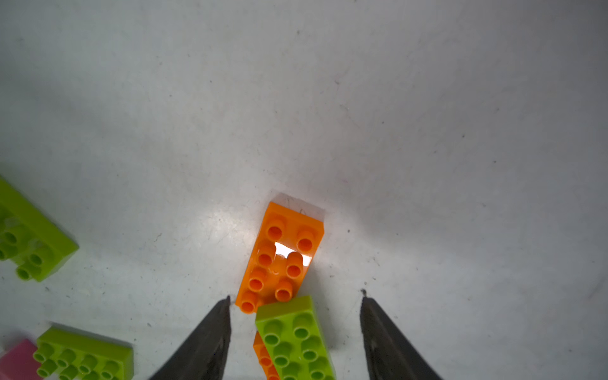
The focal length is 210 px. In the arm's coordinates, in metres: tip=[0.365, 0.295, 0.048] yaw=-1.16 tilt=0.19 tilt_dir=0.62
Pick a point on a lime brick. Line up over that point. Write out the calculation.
Lime brick: pixel (72, 355)
Spot straight below the gripper: (301, 280)
Error right in the image: about -0.164 m
Error up in the image: about -0.075 m
Image right, in the arm's axes = (cos(yaw), sin(yaw)) = (cos(-1.16), sin(-1.16)) = (0.399, -0.917)
Image up, in the arm's axes = (-sin(yaw), cos(yaw)) = (0.917, 0.399)
Move = error right * image right + error up * image up = -0.164 * (0.399, -0.917) + (-0.075) * (0.917, 0.399) = (-0.134, 0.120) m
New position = tip + move = (0.365, 0.295) + (-0.134, 0.120) = (0.231, 0.415) m
Distance to move = sqrt((-0.134)^2 + 0.120^2) = 0.180 m
Already lined up (within 0.02 m)? 0.180 >= 0.02, so no
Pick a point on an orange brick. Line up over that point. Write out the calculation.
Orange brick: pixel (290, 235)
Spot straight below the gripper: (301, 280)
Error right in the image: about -0.007 m
Error up in the image: about 0.022 m
Image right, in the arm's axes = (cos(yaw), sin(yaw)) = (cos(-1.16), sin(-1.16)) = (0.399, -0.917)
Image up, in the arm's axes = (-sin(yaw), cos(yaw)) = (0.917, 0.399)
Move = error right * image right + error up * image up = -0.007 * (0.399, -0.917) + 0.022 * (0.917, 0.399) = (0.017, 0.015) m
New position = tip + move = (0.365, 0.295) + (0.017, 0.015) = (0.382, 0.310) m
Distance to move = sqrt(0.017^2 + 0.015^2) = 0.023 m
Already lined up (within 0.02 m)? 0.023 >= 0.02, so no
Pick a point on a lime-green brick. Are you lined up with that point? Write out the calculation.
Lime-green brick: pixel (288, 325)
Spot straight below the gripper: (301, 280)
Error right in the image: about -0.006 m
Error up in the image: about -0.022 m
Image right, in the arm's axes = (cos(yaw), sin(yaw)) = (cos(-1.16), sin(-1.16)) = (0.399, -0.917)
Image up, in the arm's axes = (-sin(yaw), cos(yaw)) = (0.917, 0.399)
Move = error right * image right + error up * image up = -0.006 * (0.399, -0.917) + (-0.022) * (0.917, 0.399) = (-0.023, -0.003) m
New position = tip + move = (0.365, 0.295) + (-0.023, -0.003) = (0.342, 0.292) m
Distance to move = sqrt((-0.023)^2 + (-0.003)^2) = 0.023 m
Lined up (within 0.02 m)? 0.023 >= 0.02, so no
